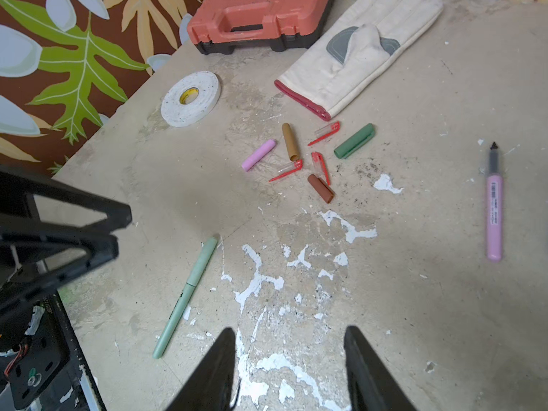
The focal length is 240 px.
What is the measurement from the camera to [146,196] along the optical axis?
0.403 metres

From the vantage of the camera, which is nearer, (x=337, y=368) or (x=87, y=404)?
(x=337, y=368)

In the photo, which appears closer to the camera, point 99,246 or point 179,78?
point 99,246

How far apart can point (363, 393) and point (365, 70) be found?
1.206ft

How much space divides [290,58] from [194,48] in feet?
0.844

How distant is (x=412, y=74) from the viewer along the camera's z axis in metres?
0.327

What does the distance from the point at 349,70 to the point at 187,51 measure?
0.391 metres

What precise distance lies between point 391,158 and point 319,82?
16.2cm

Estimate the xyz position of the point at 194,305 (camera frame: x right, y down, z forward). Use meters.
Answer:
(-0.094, 0.111, 0.296)

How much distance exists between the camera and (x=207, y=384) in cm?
6.8

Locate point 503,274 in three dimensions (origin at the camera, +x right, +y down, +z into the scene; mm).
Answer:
(205, 57, 206)

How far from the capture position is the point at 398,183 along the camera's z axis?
271mm

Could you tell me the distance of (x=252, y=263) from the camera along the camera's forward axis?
0.292 metres

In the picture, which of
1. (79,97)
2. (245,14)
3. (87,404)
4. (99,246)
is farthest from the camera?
(79,97)

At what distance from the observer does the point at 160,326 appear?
301 millimetres

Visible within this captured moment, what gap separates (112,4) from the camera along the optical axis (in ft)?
1.643

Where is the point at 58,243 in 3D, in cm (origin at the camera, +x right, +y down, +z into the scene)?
(-11.5, 1.9, 13.6)

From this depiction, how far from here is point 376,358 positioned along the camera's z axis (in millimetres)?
75

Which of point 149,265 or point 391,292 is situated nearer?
point 391,292

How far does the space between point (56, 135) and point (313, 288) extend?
0.609 meters

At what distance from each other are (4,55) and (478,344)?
2.470 ft

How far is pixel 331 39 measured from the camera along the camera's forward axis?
0.394 metres

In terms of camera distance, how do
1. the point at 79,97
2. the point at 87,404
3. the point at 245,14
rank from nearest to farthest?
the point at 87,404 < the point at 245,14 < the point at 79,97
